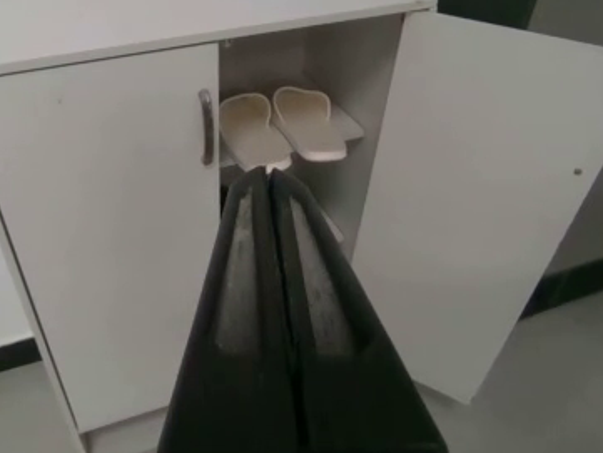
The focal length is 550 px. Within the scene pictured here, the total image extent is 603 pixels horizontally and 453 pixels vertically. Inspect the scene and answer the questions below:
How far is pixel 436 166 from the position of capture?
27.85 inches

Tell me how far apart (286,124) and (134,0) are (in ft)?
0.87

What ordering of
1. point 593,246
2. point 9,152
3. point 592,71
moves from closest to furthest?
point 9,152, point 592,71, point 593,246

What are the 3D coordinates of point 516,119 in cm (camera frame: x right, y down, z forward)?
(23.1, -11.7, 63.2)

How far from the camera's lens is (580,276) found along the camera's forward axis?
127.3 centimetres

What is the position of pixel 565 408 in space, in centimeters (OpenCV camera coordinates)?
(50.5, 35.3, 115.6)

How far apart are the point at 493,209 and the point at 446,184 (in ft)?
0.20

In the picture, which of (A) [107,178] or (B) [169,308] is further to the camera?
(B) [169,308]

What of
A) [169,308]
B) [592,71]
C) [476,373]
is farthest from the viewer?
[476,373]

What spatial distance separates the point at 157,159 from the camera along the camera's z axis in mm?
551

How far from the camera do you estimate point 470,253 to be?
0.77 m

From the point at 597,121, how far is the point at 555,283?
2.322 feet

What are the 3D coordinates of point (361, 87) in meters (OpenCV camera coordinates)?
(0.078, -0.187, 0.749)

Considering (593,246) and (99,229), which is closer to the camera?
(99,229)

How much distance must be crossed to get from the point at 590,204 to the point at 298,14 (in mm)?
738

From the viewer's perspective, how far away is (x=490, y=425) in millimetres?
1107

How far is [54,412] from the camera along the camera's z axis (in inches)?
38.19

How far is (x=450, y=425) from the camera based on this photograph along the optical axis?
108.2cm

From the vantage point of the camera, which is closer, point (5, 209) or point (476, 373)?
point (5, 209)

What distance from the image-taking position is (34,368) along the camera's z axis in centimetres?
101.7

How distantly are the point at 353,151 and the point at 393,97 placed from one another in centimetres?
13.9

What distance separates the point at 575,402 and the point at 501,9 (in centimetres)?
81.7

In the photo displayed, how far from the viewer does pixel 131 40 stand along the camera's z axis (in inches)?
18.11
